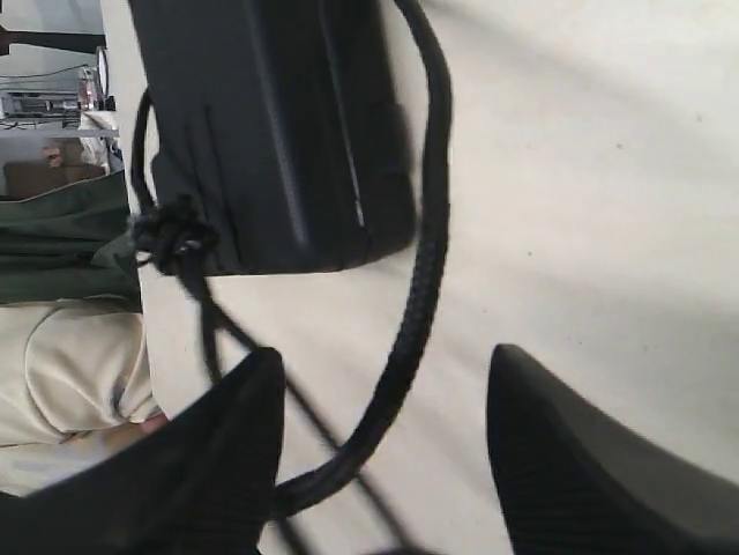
Q1. Suppose the lumpy knot near [172, 236] gets nudged to the left in the picture; would it end up more centred?
[A] yes
[B] no
A1. [B] no

Q2. Suppose the lumpy knot near [172, 236] stays put and the gripper edges right from the camera's view. Does the gap between them shrink?
[A] yes
[B] no
A2. [B] no

